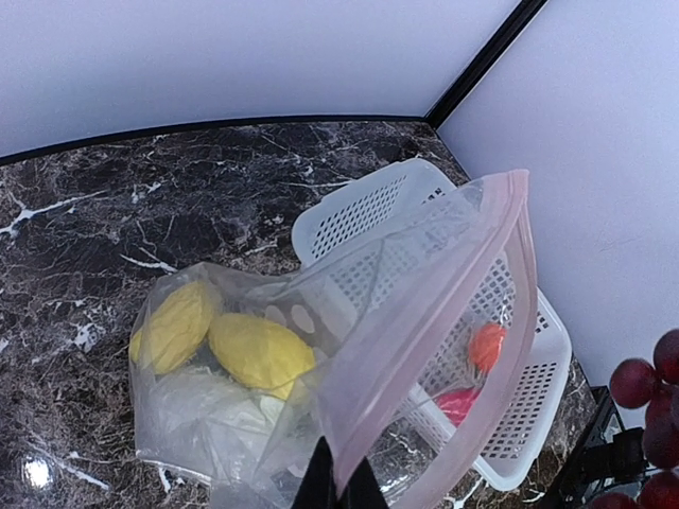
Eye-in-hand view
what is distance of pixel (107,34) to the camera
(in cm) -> Its depth is about 29.9 cm.
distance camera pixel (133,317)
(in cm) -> Pixel (133,317) sits about 31.6 cm away.
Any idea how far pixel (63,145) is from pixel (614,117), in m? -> Best guess: 0.875 m.
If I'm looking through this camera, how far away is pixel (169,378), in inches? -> 10.6 in, roughly.
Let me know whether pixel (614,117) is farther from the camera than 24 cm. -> Yes.
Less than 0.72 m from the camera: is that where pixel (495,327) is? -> Yes.
